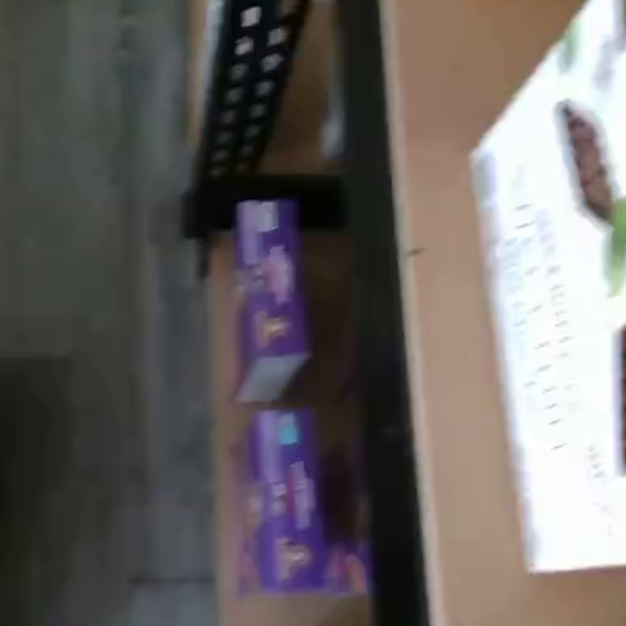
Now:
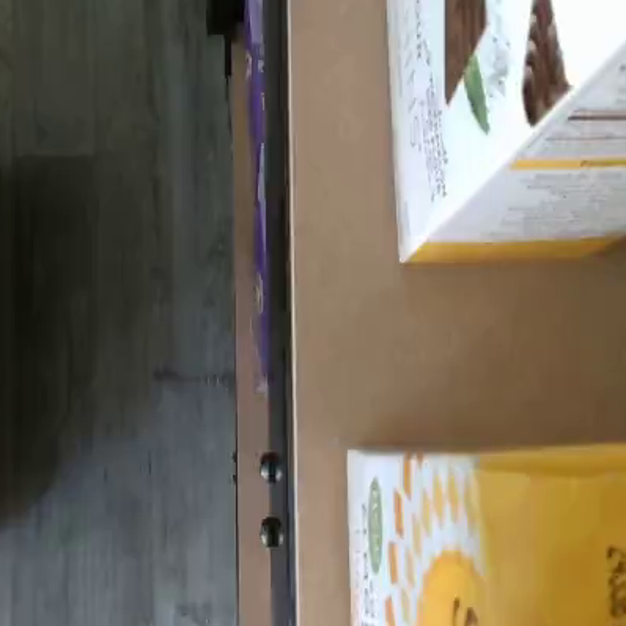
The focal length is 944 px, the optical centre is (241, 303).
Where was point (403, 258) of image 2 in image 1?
[533, 569]
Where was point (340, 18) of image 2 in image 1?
[458, 346]
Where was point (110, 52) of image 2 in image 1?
[87, 257]
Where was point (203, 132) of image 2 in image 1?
[177, 333]
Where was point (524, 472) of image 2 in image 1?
out of view
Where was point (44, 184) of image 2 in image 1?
[21, 385]
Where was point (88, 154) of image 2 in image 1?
[65, 355]
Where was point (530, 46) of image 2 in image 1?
out of view
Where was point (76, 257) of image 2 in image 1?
[52, 458]
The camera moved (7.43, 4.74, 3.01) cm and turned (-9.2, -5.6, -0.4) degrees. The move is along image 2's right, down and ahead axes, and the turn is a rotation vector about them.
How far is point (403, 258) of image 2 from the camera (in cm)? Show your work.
Match in image 1: (533, 569)
Lens distortion: small
Corrected for the turn = (533, 569) rotated by (9.2, 5.6, 0.4) degrees = (625, 420)
Parallax in x = 625 - 403 = 222 px
Pixels from centre = 625 - 241 = 384 px
Depth = (focal length × move right - pixels from centre × move ahead) / parallax = (944 × 7.43 - 384 × 3.01) / 222 = (7013.92 - 1155.84) / 222 = 5858.08 / 222 = 26.4 cm
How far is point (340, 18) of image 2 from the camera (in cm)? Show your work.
Match in image 1: (458, 346)
Lens distortion: small
Corrected for the turn = (458, 346) rotated by (9.2, 5.6, 0.4) degrees = (560, 195)
Parallax in x = 560 - 340 = 220 px
Pixels from centre = 560 - 241 = 319 px
Depth = (focal length × move right - pixels from centre × move ahead) / parallax = (944 × 7.43 - 319 × 3.01) / 220 = (7013.92 - 960.19) / 220 = 6053.73 / 220 = 27.5 cm
